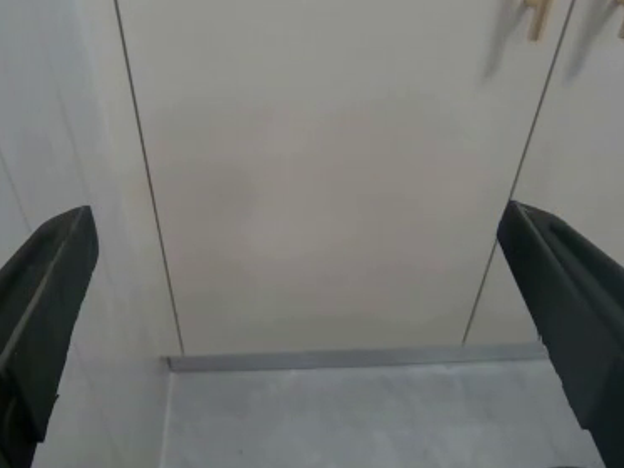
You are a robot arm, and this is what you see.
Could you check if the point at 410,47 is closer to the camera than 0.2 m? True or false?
false
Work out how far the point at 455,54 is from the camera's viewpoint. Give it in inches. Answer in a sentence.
The distance between the lens and the point at 455,54 is 18.4 in.
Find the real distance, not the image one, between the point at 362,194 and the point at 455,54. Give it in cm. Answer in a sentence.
From the point at 362,194 to the point at 455,54 it is 17.0 cm.
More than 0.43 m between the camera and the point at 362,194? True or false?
true
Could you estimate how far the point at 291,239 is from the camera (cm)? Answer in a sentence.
The z-distance from the camera to the point at 291,239 is 62.2 cm.
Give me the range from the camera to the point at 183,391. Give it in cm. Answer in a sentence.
In camera coordinates, the point at 183,391 has a depth of 82.8 cm.
